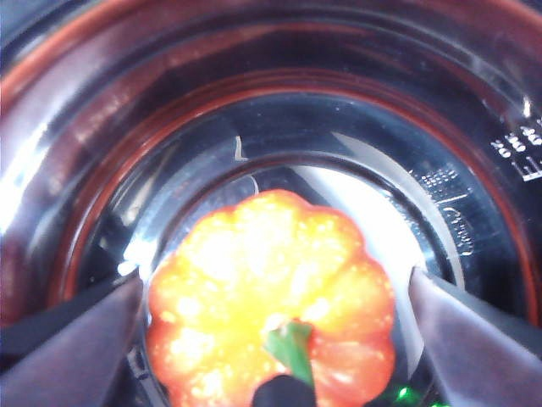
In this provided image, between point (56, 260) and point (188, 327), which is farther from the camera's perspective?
point (56, 260)

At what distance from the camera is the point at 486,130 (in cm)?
13.3

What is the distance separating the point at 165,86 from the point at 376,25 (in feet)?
0.229

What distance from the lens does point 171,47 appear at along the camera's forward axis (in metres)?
0.116

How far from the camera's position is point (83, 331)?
84mm

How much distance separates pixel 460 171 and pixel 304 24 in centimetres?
8.5

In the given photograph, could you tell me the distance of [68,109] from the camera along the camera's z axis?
111 millimetres

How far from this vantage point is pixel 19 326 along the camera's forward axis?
0.258 ft

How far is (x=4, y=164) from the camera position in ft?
0.334

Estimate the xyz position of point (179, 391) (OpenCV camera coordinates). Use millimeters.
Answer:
(-26, 50, 102)

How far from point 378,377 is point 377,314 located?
1.6 cm

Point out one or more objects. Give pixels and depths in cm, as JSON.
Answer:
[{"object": "orange pumpkin", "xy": [253, 271], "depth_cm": 10.5}]

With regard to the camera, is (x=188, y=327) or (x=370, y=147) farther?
(x=370, y=147)

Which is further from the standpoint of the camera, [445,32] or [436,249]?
[436,249]

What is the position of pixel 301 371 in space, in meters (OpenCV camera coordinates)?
(0.005, 0.040, 0.090)

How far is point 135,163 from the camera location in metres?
0.143

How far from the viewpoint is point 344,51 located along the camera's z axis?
12.7 cm

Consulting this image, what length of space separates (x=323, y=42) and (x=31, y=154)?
0.094 metres
